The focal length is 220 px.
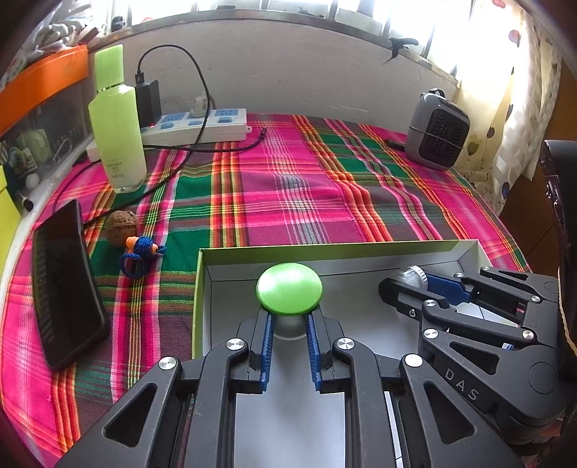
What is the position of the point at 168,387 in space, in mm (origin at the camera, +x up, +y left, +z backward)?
(-45, 38, -52)

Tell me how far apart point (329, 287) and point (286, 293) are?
5.4 centimetres

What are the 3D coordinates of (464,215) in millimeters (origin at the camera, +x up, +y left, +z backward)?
(45, -263, -255)

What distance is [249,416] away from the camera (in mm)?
93

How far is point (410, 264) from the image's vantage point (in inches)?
6.61

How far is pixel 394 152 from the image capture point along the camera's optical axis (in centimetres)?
33.7

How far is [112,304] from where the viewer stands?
0.12 meters

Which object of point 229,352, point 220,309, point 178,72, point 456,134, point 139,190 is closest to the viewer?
point 229,352

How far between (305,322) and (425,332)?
5.8cm

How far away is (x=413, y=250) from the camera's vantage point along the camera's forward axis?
0.496ft

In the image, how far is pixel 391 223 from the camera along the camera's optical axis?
208mm

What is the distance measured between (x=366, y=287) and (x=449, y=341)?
0.273 feet

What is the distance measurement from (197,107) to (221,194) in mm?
172

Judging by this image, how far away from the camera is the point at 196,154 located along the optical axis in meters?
0.24

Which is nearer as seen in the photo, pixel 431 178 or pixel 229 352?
pixel 229 352

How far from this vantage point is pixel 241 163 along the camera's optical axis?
0.23 metres

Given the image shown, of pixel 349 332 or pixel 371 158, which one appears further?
pixel 371 158
